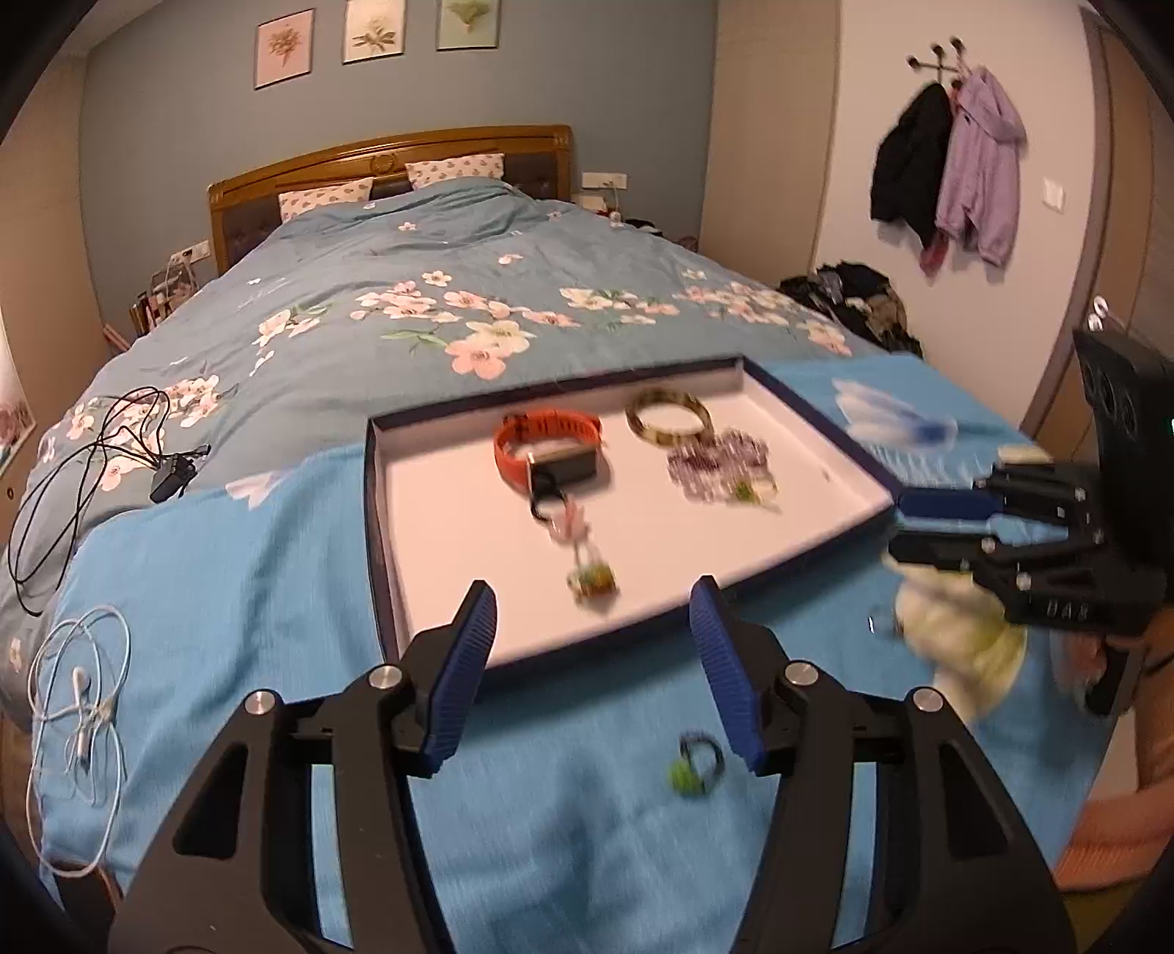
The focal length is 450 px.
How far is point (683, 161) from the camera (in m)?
2.113
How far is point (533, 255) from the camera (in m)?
1.067
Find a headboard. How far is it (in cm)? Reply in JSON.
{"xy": [548, 173], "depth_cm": 183.8}
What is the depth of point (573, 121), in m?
1.786
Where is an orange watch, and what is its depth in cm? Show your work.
Location: (540, 472)
Edge pixels: (496, 460), (601, 442)
Size in pixels = √((601 - 496)² + (460 - 442)²) = 107 px
Real size ≈ 6.2 cm
Depth = focal length · real size / size in pixels = 450 · 6.2 / 107 = 26.1 cm
